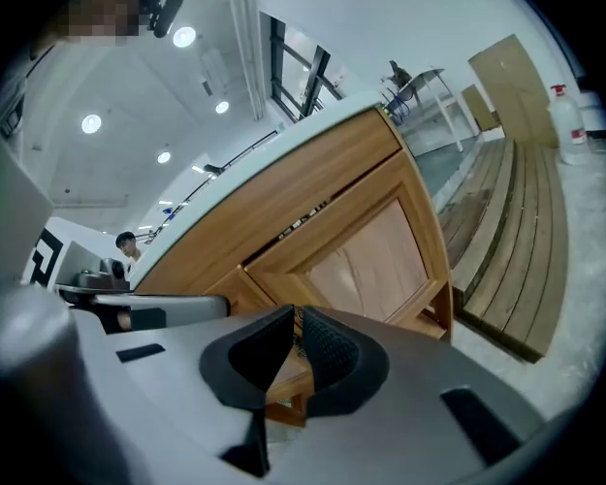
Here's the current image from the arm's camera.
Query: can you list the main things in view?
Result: there's a wooden cabinet with a pale top, wooden steps, a clear bottle with a red top, a white table, brown boards leaning on the wall, ceiling lights, a window, people and a black and grey gripper.
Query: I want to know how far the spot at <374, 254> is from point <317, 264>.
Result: about 86 millimetres
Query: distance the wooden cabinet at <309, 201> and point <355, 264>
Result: about 106 millimetres
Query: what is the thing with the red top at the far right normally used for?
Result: it looks like a spray bottle, normally used for spraying liquid such as a cleaner.
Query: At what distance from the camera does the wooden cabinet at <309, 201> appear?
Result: about 164 millimetres
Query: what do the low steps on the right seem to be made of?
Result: they seem to be made of wooden planks.
